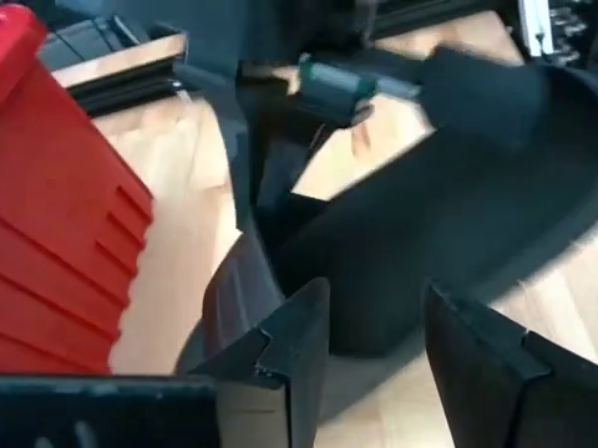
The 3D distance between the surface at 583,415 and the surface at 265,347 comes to 44 mm.
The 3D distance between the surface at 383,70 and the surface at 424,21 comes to 421 mm.
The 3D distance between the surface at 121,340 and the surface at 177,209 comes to 143 mm.
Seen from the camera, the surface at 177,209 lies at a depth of 440 mm.
